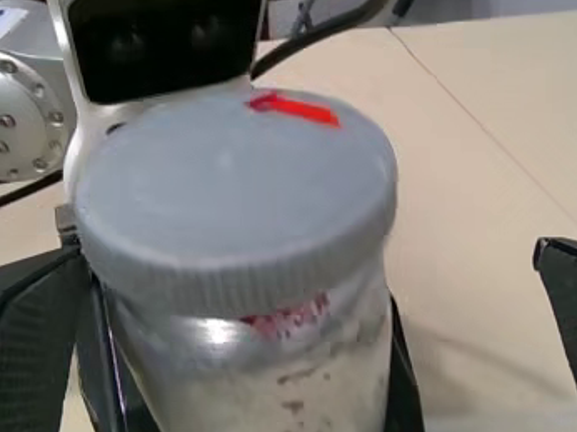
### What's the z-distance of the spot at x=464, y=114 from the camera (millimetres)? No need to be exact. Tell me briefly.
Measured from the camera, the spot at x=464, y=114 is 520 mm away.

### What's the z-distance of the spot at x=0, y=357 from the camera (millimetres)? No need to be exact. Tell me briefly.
Measured from the camera, the spot at x=0, y=357 is 68 mm away.

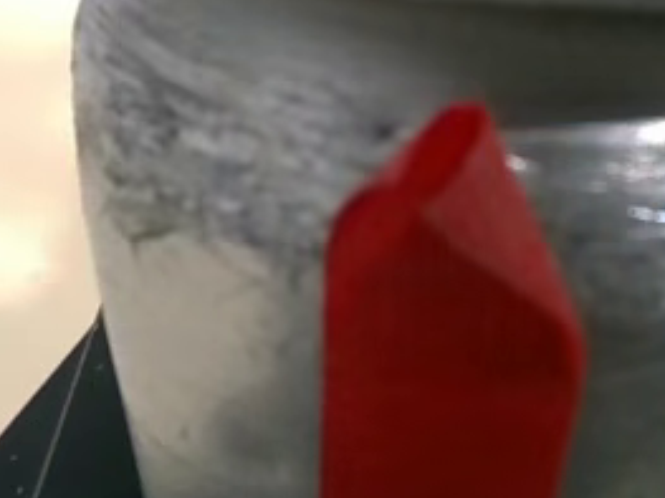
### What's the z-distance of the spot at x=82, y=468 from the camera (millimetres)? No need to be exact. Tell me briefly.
Measured from the camera, the spot at x=82, y=468 is 66 mm away.

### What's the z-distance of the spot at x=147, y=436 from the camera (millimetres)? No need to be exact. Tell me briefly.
Measured from the camera, the spot at x=147, y=436 is 59 mm away.

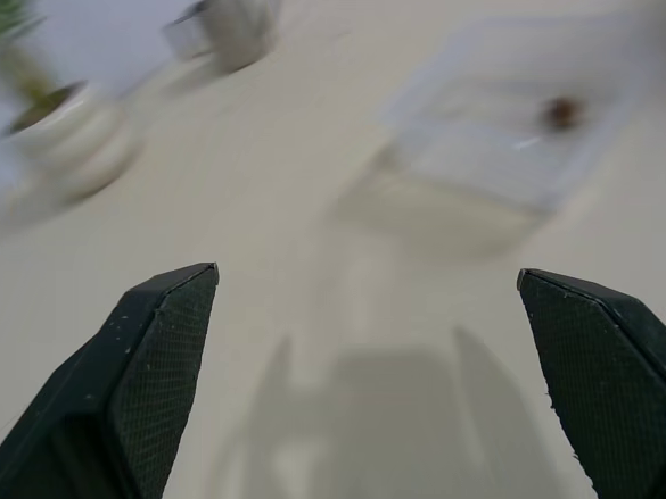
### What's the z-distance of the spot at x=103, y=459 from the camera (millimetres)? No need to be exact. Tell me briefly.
Measured from the camera, the spot at x=103, y=459 is 60 mm away.

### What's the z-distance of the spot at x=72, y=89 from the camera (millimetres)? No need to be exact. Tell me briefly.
Measured from the camera, the spot at x=72, y=89 is 445 mm away.

